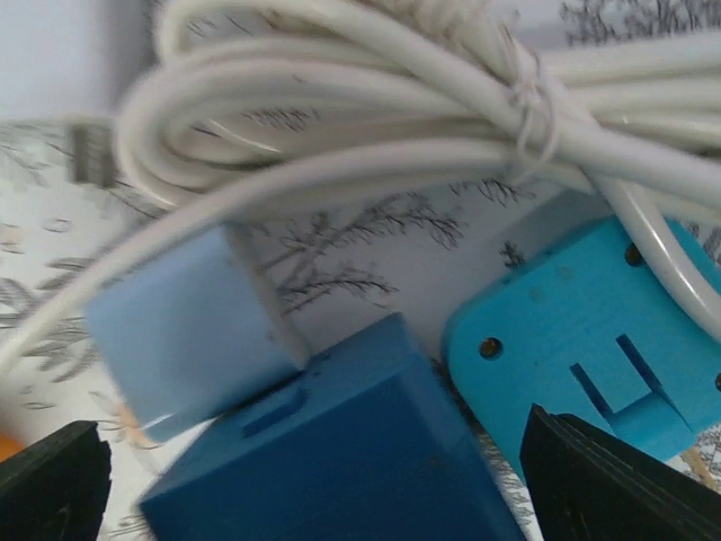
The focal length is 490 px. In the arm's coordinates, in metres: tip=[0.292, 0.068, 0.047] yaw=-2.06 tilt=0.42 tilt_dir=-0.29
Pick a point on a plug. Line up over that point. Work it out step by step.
Plug: pixel (331, 462)
Spot straight below the gripper: (324, 446)
Offset right in the picture: about 0.003 m
Offset up in the picture: about 0.004 m
Picture right, in the arm's axes = (cos(yaw), sin(yaw)) = (cos(-2.06), sin(-2.06)) = (-0.470, -0.883)
Picture up, in the arm's axes = (-sin(yaw), cos(yaw)) = (0.883, -0.470)
Move = offset right * picture right + offset up * picture up = 0.003 * (-0.470, -0.883) + 0.004 * (0.883, -0.470) = (0.002, -0.005) m
New position = tip + move = (0.292, 0.068) + (0.002, -0.005) = (0.294, 0.063) m
Length of the move = sqrt(0.002^2 + (-0.005)^2) = 0.005 m
Lined up before moving (within 0.02 m)? 0.005 < 0.02, so yes
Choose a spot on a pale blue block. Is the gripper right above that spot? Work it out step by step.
Pale blue block: pixel (190, 333)
Spot straight below the gripper: (324, 446)
Offset right in the picture: about -0.034 m
Offset up in the picture: about 0.021 m
Picture right, in the arm's axes = (cos(yaw), sin(yaw)) = (cos(-2.06), sin(-2.06)) = (-0.470, -0.883)
Picture up, in the arm's axes = (-sin(yaw), cos(yaw)) = (0.883, -0.470)
Move = offset right * picture right + offset up * picture up = -0.034 * (-0.470, -0.883) + 0.021 * (0.883, -0.470) = (0.035, 0.020) m
New position = tip + move = (0.292, 0.068) + (0.035, 0.020) = (0.327, 0.088) m
Length of the move = sqrt(0.035^2 + 0.020^2) = 0.040 m
Lined up (within 0.02 m)? 0.040 >= 0.02, so no
